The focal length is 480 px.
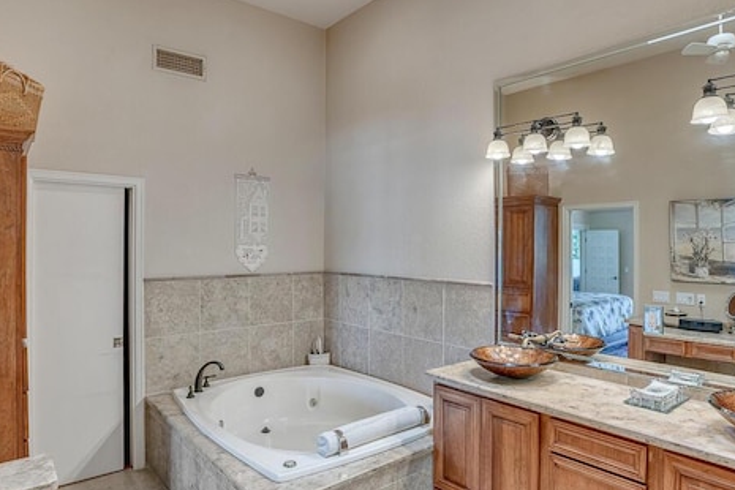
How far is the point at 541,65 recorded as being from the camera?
2.75 metres

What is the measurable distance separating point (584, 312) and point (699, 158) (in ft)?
3.07

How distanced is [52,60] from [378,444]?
3169mm

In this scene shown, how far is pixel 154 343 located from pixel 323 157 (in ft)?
6.99

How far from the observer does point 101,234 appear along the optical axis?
11.5 ft

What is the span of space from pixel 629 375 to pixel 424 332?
1459mm

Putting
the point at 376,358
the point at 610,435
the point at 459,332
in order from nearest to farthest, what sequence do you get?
the point at 610,435, the point at 459,332, the point at 376,358

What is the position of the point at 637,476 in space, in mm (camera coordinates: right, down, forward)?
(996, 854, 1688)

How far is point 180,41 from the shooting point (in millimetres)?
3809

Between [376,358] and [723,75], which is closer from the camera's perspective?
[723,75]

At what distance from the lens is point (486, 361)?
2347 millimetres

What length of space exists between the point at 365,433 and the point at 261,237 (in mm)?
2108

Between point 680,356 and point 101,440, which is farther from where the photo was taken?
point 101,440

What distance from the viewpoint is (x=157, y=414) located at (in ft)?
11.0

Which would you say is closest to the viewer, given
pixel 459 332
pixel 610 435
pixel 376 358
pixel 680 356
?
pixel 610 435

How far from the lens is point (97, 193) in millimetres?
3485

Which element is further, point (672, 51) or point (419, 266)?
point (419, 266)

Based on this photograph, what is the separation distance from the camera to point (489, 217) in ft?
9.94

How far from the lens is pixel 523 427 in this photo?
2.07m

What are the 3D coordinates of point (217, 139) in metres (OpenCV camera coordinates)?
(-1.19, -0.83, 3.96)

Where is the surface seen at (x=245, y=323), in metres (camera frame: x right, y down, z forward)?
(-0.99, 0.65, 4.03)

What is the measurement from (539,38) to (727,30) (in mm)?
977

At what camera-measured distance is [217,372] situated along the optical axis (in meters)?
3.88
